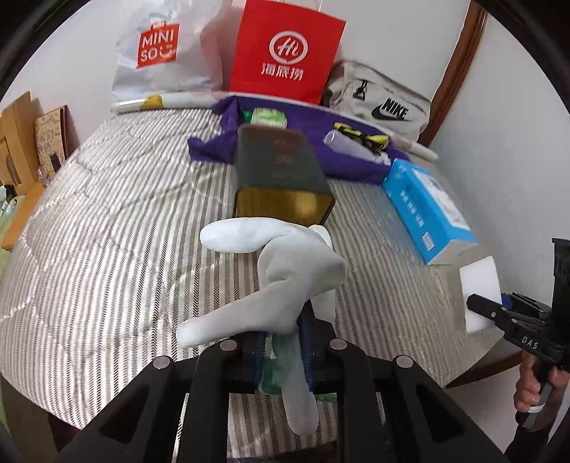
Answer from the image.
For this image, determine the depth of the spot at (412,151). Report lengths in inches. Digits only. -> 20.1
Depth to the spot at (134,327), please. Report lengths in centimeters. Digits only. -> 12.8
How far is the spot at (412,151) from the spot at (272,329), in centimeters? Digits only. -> 65.1
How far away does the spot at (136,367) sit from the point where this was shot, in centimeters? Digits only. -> 11.2
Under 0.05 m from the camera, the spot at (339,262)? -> No
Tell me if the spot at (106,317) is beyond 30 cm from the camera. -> No
